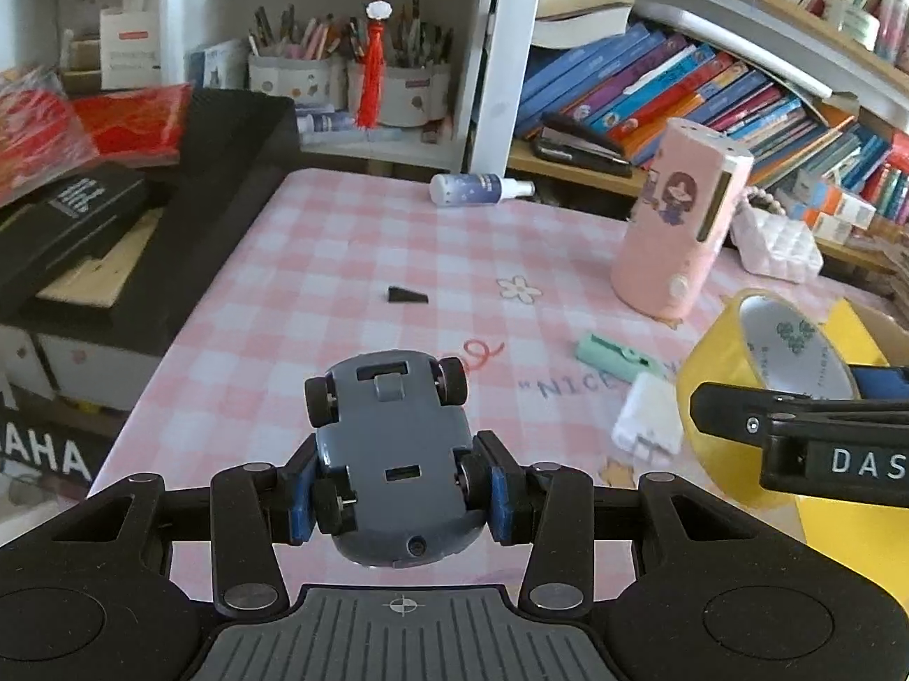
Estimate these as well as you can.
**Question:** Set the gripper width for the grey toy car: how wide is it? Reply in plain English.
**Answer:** It's about 3.6 centimetres across.

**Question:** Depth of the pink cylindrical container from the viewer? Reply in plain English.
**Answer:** 34.0 centimetres or so.

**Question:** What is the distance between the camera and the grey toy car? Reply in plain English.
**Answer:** It's 12.1 centimetres away.

